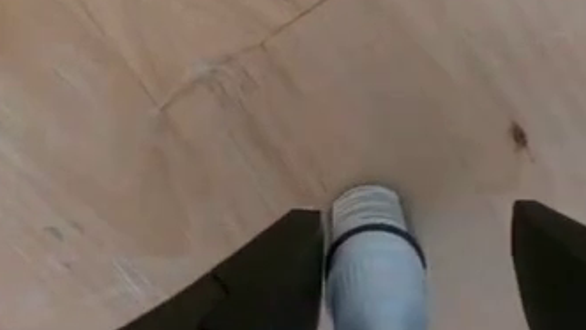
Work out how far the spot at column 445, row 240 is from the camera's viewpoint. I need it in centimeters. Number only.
12.1

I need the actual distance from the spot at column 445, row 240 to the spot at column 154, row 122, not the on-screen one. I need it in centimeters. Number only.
6.6

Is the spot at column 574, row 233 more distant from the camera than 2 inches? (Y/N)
Y

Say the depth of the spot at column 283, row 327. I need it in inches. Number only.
2.9

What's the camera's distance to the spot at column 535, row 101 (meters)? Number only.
0.110

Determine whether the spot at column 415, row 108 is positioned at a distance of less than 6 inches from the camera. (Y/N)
Y

